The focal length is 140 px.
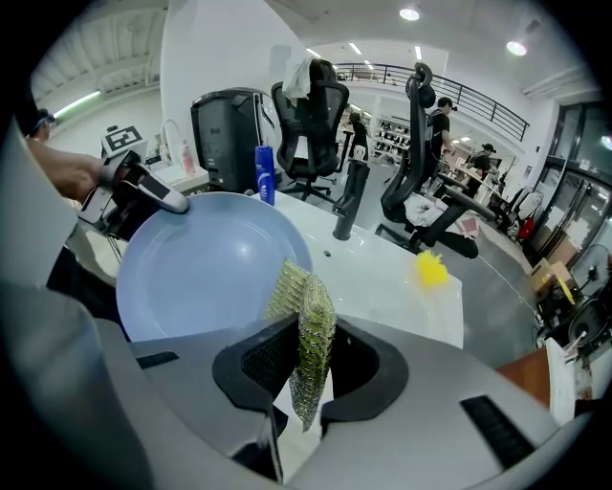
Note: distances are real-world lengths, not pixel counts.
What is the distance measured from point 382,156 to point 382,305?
5418 mm

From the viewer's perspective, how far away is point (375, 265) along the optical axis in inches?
12.53

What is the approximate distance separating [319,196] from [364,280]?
4.074 feet

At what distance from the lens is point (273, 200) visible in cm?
43.9

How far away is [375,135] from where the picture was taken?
3.953 m

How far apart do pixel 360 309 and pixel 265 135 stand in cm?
161.2

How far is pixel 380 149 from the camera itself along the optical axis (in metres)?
4.212

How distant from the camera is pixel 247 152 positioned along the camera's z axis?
112.4 centimetres

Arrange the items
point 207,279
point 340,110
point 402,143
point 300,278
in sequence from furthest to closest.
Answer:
point 402,143
point 340,110
point 207,279
point 300,278

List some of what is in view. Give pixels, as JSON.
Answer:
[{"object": "green scrubber", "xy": [309, 325]}]

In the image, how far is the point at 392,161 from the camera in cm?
401.6

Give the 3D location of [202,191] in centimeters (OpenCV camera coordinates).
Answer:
(-62.5, -29.1, 66.9)

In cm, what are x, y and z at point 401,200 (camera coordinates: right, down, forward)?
(41.1, -20.3, 60.4)

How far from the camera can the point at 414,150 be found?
1.597 feet

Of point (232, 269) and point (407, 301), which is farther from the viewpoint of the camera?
point (407, 301)

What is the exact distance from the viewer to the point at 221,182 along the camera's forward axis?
46.96 inches

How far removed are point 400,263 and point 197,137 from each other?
183.0 cm

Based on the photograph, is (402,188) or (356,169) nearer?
(356,169)
